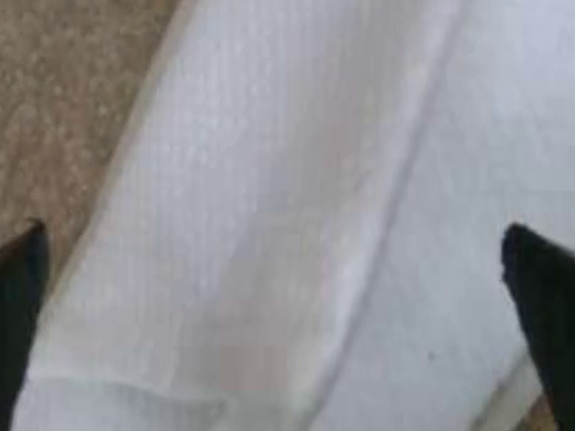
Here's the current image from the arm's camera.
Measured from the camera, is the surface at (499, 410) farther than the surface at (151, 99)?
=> No.
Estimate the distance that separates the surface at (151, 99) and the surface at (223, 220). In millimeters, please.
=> 38
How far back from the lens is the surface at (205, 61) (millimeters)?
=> 181
